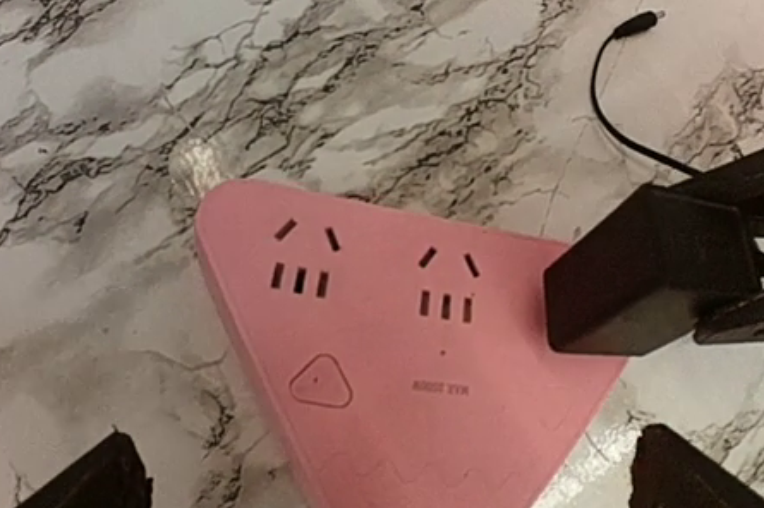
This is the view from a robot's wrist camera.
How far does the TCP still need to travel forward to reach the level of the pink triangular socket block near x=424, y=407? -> The fingertips would draw even with the pink triangular socket block near x=424, y=407 after a forward move of 4.3 cm.
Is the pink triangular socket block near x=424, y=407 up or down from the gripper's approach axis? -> To aim directly at the pink triangular socket block near x=424, y=407, the end effector must shift, in its own frame, down.
